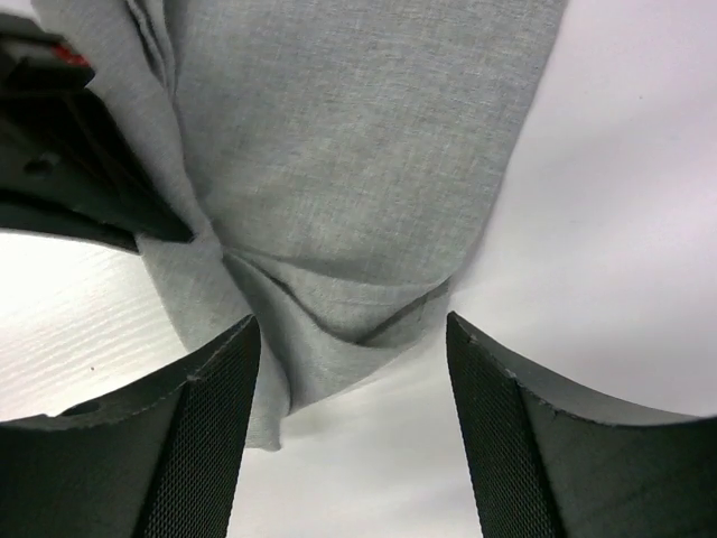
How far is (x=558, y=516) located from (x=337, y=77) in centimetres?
21.2

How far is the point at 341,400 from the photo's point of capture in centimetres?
23.5

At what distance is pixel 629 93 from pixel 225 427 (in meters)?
0.218

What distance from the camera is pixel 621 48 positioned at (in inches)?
7.83

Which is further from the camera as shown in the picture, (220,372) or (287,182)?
(287,182)

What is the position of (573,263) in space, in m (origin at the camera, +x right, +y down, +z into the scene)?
(0.104, -0.003, 0.209)

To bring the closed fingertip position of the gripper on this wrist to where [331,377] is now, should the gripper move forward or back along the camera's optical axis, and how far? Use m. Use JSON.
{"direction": "forward", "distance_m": 0.076}

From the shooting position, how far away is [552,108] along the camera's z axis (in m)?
0.206

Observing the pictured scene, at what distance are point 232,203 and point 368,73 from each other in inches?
3.88

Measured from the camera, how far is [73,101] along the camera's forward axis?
0.178 meters

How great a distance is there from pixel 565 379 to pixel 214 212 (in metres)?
0.199

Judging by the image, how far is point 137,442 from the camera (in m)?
0.067

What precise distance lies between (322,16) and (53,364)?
0.851ft

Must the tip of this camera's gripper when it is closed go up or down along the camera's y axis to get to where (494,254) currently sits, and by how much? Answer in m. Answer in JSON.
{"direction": "up", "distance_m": 0.028}

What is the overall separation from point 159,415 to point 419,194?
17.1 cm

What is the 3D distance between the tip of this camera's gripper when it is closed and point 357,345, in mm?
73

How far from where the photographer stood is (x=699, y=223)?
197mm

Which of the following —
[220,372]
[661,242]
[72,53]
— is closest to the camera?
[220,372]

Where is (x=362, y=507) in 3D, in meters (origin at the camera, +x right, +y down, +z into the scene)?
(0.003, 0.129, 0.237)

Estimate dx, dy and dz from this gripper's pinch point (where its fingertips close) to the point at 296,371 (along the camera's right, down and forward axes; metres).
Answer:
(-0.030, 0.033, 0.082)

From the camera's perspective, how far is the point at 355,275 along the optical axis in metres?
0.228

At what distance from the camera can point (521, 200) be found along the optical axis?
0.211 meters

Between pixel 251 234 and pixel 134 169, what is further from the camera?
pixel 251 234

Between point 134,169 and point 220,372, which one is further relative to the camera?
point 134,169

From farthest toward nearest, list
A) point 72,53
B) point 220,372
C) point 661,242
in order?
1. point 661,242
2. point 72,53
3. point 220,372

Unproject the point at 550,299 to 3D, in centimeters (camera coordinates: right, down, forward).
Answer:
(9.4, 1.4, 21.2)

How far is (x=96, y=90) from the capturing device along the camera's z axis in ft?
0.656
